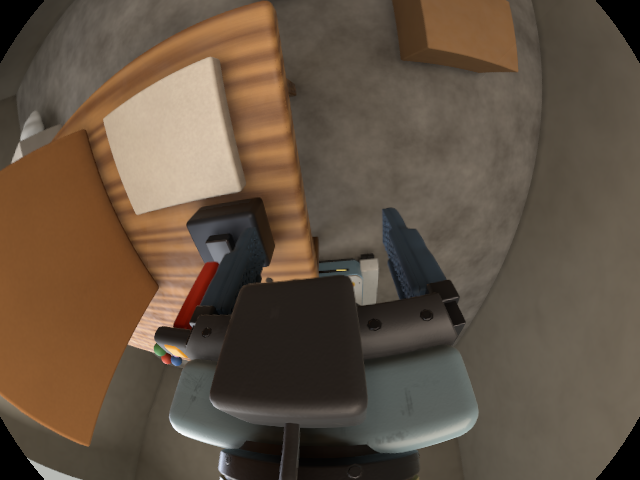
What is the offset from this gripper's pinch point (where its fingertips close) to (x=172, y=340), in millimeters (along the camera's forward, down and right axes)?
(4, 100, -141)

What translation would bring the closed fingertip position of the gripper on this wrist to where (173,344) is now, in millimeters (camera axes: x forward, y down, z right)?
(3, 104, -140)

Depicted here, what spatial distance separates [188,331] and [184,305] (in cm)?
4.4

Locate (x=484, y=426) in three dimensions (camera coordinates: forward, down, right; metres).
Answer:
(1.206, 1.914, 1.688)

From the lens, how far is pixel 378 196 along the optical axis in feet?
3.67

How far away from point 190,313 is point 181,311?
0.045ft

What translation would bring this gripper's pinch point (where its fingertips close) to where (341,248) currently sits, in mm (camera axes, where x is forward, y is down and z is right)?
(1158, 55, 129)

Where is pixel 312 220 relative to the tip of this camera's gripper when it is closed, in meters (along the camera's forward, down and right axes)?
(1.049, -0.103, -0.041)

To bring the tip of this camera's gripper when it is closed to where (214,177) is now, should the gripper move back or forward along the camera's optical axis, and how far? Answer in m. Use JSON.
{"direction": "forward", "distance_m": 0.122}

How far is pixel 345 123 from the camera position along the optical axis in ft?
2.97

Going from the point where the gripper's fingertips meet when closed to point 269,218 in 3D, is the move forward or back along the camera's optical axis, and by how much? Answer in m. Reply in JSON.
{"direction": "forward", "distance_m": 0.196}

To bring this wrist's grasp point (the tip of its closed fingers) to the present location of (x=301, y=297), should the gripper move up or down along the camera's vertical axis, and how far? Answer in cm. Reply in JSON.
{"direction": "down", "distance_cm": 1.8}

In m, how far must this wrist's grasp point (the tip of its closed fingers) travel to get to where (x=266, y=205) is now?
0.21

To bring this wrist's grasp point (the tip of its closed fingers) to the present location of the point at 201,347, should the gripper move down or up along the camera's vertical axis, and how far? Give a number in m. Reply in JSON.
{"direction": "down", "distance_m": 0.043}

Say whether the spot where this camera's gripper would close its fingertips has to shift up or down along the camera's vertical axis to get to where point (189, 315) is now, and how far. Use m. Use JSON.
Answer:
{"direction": "down", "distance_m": 0.084}

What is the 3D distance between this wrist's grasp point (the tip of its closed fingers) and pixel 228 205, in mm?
216

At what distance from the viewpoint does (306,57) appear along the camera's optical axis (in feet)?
2.38

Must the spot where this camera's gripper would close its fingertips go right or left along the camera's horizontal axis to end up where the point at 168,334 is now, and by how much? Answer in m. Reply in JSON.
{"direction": "left", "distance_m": 0.149}

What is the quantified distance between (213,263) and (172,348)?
12.5 cm

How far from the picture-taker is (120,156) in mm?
245
